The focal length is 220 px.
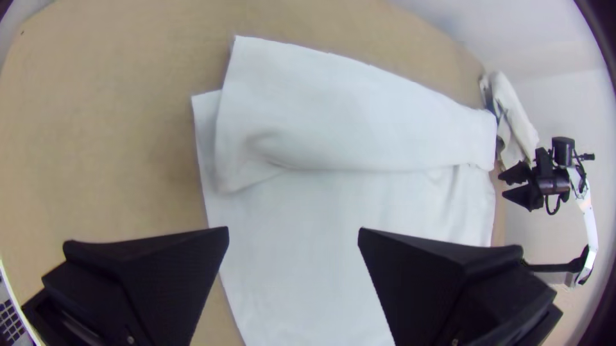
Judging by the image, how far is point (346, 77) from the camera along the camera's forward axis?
21.6 centimetres

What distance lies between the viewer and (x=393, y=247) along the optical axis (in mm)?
76

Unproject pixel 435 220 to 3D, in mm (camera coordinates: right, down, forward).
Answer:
(215, 65, 278)

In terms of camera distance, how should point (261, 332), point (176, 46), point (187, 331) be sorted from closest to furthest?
point (187, 331)
point (176, 46)
point (261, 332)

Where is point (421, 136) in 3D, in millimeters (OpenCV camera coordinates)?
(176, -55, 260)

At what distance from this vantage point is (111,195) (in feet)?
0.43

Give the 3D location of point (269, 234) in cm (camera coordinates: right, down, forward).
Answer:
(-1.9, 4.8, 18.0)

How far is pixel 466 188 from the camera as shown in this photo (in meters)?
0.33

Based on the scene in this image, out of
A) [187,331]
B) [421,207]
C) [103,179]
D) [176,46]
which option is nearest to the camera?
[187,331]

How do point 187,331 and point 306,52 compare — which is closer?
point 187,331

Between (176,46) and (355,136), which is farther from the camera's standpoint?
(355,136)

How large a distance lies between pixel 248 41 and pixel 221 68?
3.7 cm

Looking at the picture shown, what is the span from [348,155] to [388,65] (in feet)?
0.50

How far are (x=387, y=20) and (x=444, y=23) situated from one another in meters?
0.35

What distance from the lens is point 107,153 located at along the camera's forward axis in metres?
0.13

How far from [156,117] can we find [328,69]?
169 millimetres

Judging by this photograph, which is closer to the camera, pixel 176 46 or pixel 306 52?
pixel 176 46

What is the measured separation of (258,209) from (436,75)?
38.0cm

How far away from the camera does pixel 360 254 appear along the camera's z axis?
0.711ft

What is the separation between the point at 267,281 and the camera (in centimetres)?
17.7

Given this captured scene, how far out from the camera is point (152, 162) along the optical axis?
145 millimetres

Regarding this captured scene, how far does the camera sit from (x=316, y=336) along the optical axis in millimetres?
195

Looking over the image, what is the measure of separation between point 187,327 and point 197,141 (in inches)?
5.23
